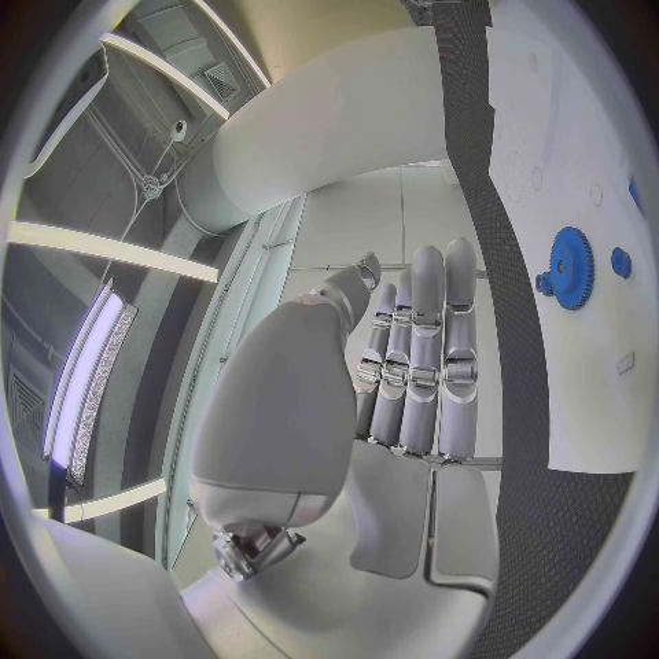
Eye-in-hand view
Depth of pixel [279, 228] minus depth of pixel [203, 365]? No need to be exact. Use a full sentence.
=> The camera's distance to pixel [279, 228] is greater than its distance to pixel [203, 365] by 2 feet.
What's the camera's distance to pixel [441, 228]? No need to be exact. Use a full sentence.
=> In camera coordinates, pixel [441, 228] has a depth of 4 feet.
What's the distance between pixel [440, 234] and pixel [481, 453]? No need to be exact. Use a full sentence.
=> Measured point to point, pixel [440, 234] and pixel [481, 453] are 4 feet apart.
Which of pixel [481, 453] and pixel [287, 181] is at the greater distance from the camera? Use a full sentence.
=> Of the pair pixel [481, 453] and pixel [287, 181], the one farther out is pixel [287, 181].
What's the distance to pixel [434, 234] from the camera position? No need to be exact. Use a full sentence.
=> The camera's distance to pixel [434, 234] comes out to 4 feet.
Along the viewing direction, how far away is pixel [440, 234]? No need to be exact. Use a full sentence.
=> Along the camera's viewing axis, pixel [440, 234] is 4 feet out.
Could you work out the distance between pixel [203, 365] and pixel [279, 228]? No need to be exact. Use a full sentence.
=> A string stretched from pixel [203, 365] to pixel [279, 228] would measure 5 feet.
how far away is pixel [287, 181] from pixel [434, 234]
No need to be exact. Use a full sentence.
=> A straight line from pixel [434, 234] to pixel [287, 181] would be 4 feet long.
